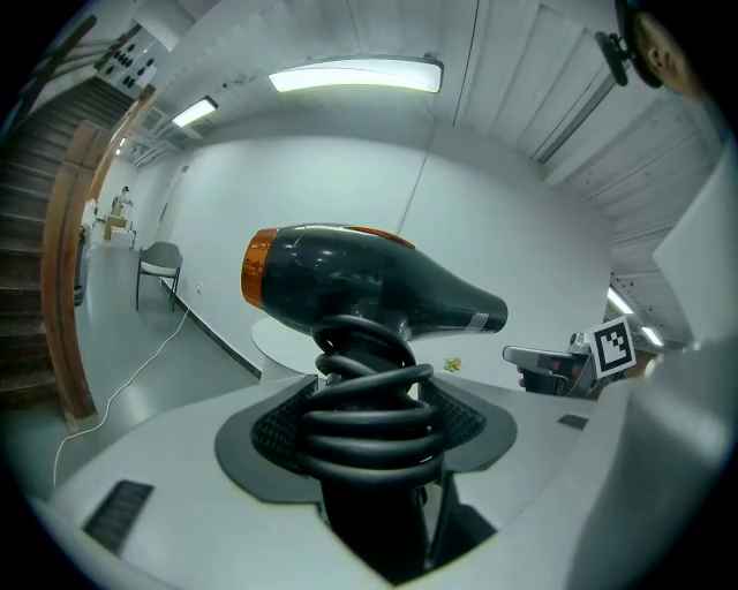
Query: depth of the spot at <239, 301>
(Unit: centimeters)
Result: About 132.0 cm from the camera.
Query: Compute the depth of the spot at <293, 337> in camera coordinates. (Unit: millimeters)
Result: Maybe 775 mm.
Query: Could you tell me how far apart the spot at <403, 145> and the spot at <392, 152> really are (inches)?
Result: Somewhere around 4.3 in.
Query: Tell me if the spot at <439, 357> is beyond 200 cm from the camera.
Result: No
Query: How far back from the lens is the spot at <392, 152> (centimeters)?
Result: The camera is 111.1 cm from the spot at <392, 152>.
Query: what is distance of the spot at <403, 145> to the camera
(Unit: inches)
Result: It's about 43.2 in away.
